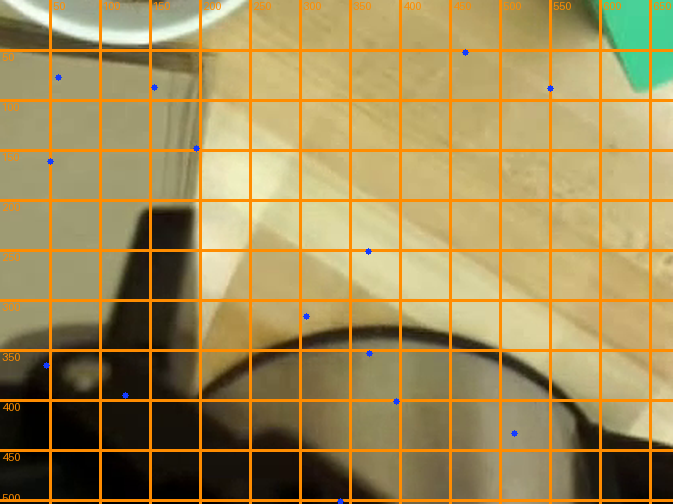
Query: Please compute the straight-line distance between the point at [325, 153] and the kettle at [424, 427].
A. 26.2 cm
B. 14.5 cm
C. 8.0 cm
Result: C.
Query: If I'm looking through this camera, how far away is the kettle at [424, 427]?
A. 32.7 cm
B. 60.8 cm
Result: A.
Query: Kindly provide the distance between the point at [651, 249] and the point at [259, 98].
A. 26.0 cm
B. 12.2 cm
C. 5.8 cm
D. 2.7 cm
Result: B.
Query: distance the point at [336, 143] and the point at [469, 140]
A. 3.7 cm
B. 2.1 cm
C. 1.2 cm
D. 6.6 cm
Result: A.
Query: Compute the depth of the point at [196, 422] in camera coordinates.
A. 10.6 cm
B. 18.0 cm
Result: A.
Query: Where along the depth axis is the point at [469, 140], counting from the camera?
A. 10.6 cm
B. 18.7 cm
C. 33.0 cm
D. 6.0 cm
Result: C.
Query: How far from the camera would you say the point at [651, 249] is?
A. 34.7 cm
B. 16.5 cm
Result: A.
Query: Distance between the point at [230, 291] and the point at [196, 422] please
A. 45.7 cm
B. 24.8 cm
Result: B.
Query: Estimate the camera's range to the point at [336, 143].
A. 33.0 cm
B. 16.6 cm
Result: A.
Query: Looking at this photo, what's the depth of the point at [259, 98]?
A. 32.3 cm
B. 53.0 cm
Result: A.
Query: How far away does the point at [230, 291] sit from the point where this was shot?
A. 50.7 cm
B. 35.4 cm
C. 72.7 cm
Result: B.
